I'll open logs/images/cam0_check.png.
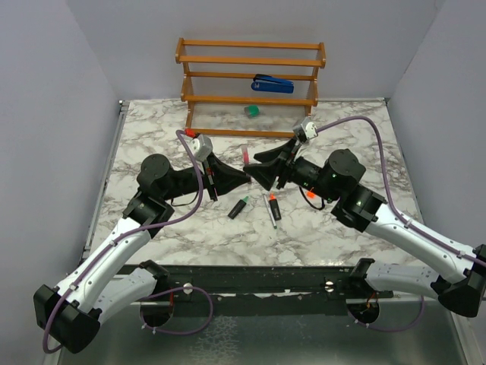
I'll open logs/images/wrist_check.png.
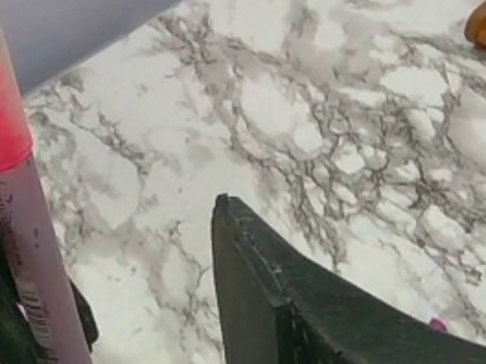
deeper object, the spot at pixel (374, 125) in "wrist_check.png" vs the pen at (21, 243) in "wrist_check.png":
The spot at pixel (374, 125) in "wrist_check.png".
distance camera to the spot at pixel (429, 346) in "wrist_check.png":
7.9 cm.
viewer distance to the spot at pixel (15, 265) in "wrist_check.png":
14.4 cm.
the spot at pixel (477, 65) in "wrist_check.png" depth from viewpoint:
63.9 cm.
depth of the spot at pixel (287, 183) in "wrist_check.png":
60.0 cm.
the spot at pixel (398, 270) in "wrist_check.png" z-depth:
53.4 cm.
